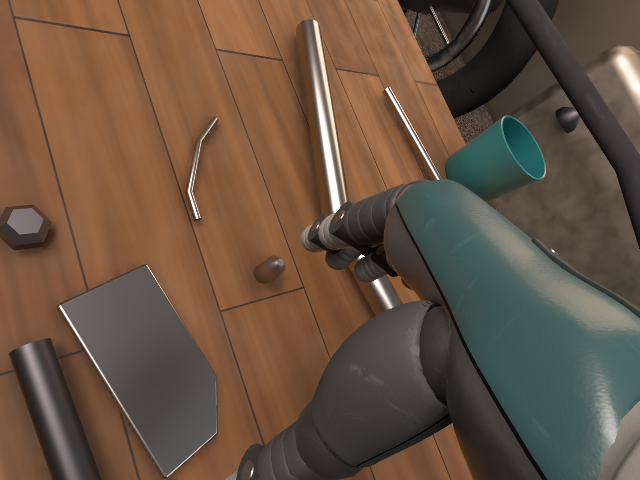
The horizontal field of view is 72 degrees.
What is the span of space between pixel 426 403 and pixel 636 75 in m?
1.46

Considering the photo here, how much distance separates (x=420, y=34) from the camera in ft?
8.24

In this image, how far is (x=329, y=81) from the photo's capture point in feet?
1.66

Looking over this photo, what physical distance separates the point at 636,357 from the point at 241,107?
0.39 m

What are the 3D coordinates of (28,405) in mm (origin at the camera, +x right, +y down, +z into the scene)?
(-147, 84, 224)

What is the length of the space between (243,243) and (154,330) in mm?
100

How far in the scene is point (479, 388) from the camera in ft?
0.26

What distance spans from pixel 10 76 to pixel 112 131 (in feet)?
0.22

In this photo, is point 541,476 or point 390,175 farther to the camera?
point 390,175

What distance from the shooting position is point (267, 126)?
0.42 meters

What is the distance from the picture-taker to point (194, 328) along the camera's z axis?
303 mm

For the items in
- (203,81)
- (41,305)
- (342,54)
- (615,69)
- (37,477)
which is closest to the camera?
(37,477)

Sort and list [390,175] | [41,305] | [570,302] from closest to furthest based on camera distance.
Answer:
1. [570,302]
2. [41,305]
3. [390,175]

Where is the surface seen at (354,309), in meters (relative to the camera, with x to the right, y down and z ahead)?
(0.031, 0.062, 0.397)

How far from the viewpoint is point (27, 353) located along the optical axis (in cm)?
22.6

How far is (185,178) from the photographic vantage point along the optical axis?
0.34m

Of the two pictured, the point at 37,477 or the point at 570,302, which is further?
the point at 37,477

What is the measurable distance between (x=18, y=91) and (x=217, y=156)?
14.1 centimetres

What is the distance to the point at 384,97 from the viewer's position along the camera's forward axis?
1.854 ft

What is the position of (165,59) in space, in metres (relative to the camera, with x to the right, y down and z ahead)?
(-0.132, -0.154, 0.377)

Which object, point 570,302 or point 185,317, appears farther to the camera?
point 185,317

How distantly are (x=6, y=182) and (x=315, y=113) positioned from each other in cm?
26.7

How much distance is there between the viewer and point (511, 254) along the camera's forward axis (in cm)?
9.7
